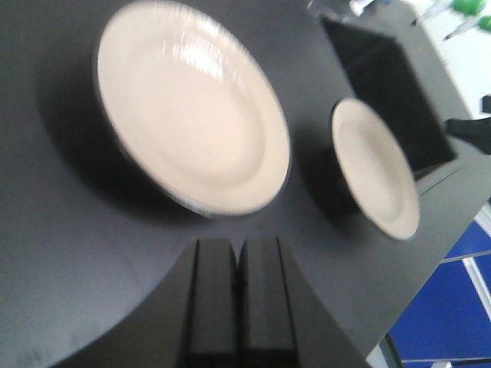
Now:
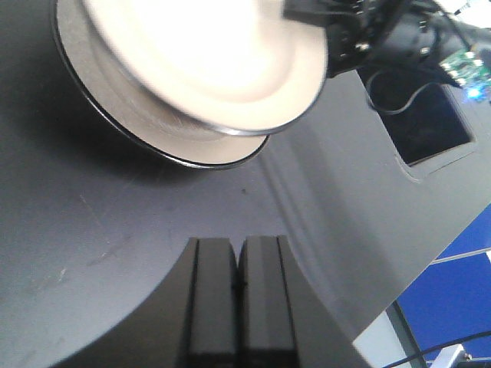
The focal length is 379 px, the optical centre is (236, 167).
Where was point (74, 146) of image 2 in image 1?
[105, 191]
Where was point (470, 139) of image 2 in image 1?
[454, 156]
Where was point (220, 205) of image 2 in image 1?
[239, 242]
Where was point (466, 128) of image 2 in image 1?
[449, 144]
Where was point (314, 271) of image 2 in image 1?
[323, 302]
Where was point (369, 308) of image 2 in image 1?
[372, 334]
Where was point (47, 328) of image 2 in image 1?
out of view
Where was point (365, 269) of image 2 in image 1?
[368, 296]
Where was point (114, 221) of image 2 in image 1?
[145, 266]
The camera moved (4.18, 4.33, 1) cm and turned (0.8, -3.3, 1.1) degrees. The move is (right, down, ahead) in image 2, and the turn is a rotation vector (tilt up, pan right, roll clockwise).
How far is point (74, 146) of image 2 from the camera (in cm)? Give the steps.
Match in image 1: (105, 191)
Lens distortion: small
With the camera's turn undone = (105, 191) rotated by (-0.8, 3.3, -1.1) degrees = (129, 198)
Disparity in x = 129 - 74 = 55 px
Pixels from centre = 129 - 236 = -107 px
Depth = (focal length * move right - pixels from centre * move ahead) / disparity = (379 * 4.18 - (-107) * 1) / 55 = (1584.22 - (-107)) / 55 = 1691.22 / 55 = 30.7 cm
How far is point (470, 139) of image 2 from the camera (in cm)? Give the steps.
Match in image 1: (454, 156)
Lens distortion: small
With the camera's turn undone = (454, 156) rotated by (-0.8, 3.3, -1.1) degrees = (484, 156)
Disparity in y = 156 - 139 = 17 px
Pixels from centre = 156 - 167 = -11 px
Depth = (focal length * move down - pixels from centre * move ahead) / disparity = (379 * 4.33 - (-11) * 1) / 17 = (1641.07 - (-11)) / 17 = 1652.07 / 17 = 97.2 cm
